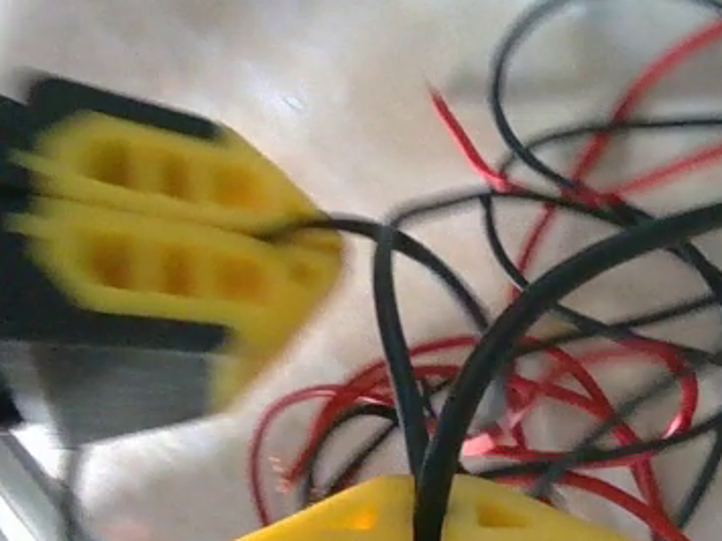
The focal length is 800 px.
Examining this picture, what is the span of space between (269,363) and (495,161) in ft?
0.298

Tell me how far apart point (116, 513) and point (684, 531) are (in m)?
0.199

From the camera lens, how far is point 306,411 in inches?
9.80

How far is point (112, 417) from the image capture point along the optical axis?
0.518 feet

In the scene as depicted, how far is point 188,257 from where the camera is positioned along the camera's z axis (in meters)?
0.148

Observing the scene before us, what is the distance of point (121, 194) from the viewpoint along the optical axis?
0.474ft

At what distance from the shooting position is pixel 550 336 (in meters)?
0.200

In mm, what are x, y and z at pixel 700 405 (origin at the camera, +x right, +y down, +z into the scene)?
(79, 32, 184)

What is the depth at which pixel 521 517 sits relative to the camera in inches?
3.18

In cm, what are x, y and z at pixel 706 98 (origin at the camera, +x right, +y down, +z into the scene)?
(8.1, -4.0, 18.1)

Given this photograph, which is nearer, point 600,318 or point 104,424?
point 104,424

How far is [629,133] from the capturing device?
0.628 ft

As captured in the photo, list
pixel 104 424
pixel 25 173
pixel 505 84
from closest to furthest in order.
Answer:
1. pixel 25 173
2. pixel 104 424
3. pixel 505 84

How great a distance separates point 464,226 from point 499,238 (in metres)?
0.011

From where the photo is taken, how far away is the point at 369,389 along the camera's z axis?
230 millimetres

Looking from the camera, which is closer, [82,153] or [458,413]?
[458,413]

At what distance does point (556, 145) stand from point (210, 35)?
0.430ft
